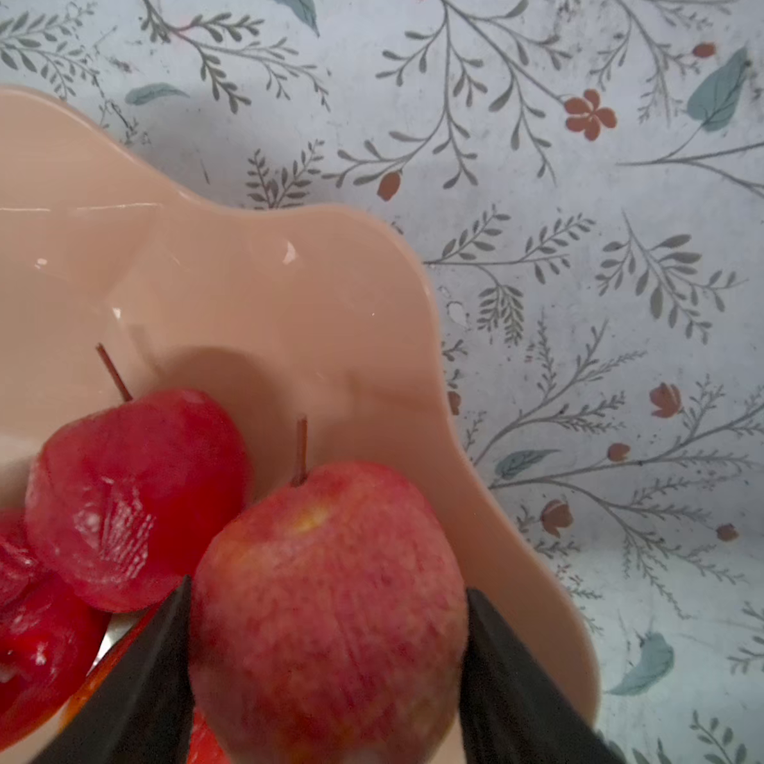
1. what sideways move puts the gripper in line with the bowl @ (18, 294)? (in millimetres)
left: 98 millimetres
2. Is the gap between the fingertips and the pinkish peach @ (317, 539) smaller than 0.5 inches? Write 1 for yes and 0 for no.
0
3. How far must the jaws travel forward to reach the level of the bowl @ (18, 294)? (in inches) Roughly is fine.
3 inches
